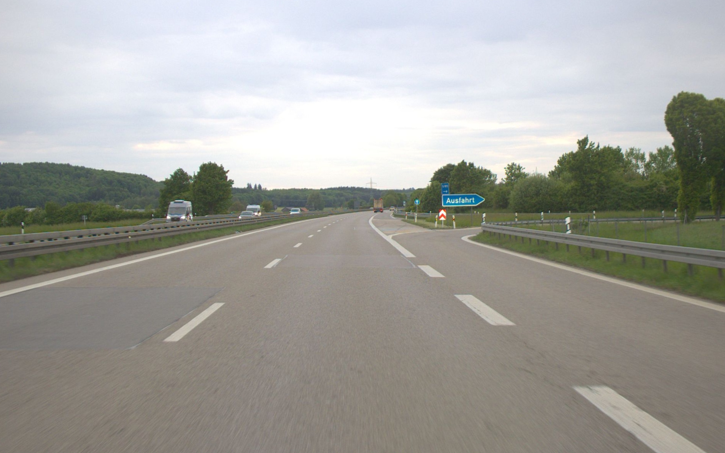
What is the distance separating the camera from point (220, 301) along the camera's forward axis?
21166mm

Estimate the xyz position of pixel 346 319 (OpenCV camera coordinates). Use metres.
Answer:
(-0.22, 1.25, 17.99)

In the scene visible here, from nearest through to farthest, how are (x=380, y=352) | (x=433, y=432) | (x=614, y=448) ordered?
(x=614, y=448) → (x=433, y=432) → (x=380, y=352)

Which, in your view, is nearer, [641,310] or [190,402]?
[190,402]

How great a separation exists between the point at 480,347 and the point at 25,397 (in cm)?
554

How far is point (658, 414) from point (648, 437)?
1017 mm

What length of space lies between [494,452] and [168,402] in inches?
117

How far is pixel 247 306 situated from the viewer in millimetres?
20211

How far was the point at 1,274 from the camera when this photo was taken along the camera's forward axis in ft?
90.3

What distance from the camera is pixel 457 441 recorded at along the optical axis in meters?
8.69

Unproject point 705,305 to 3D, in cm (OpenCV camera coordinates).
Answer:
(538, 124, 2069)

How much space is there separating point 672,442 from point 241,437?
2828 millimetres

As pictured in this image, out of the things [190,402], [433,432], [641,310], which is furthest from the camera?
[641,310]

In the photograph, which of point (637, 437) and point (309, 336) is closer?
point (637, 437)

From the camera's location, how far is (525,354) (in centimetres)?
1376

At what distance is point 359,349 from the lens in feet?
46.5

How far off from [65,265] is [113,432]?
76.5 feet

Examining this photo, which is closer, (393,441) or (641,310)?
(393,441)

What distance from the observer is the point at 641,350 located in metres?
14.2

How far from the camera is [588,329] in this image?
16616mm

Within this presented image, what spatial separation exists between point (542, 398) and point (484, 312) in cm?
863

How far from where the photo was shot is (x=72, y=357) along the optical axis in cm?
1338

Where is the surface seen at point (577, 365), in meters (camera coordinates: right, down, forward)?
(2.10, 1.34, 12.83)
